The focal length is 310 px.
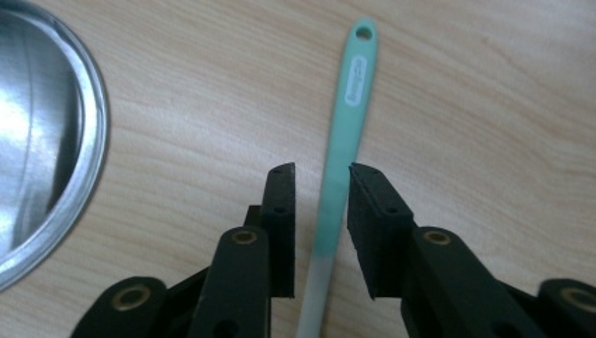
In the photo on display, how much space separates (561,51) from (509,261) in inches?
4.05

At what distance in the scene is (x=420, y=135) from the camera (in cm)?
13.7

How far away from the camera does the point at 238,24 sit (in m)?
0.147

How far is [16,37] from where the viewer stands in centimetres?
14.2

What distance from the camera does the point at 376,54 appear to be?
0.460ft

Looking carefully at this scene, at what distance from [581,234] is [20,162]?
245 mm

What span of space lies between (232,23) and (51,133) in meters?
0.096

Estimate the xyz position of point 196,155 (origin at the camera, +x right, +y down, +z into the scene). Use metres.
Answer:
(-0.045, -0.006, 0.136)

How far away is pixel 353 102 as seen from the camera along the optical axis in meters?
0.135

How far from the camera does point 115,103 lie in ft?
0.459

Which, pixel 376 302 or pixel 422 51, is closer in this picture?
pixel 376 302

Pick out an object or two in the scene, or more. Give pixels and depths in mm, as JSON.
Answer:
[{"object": "mint-green utensil handle", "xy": [350, 119], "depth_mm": 134}]

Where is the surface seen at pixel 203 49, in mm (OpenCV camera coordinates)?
(-45, -56, 145)

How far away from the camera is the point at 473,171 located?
13.4cm

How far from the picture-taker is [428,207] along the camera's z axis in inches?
5.19

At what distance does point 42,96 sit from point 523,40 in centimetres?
22.6
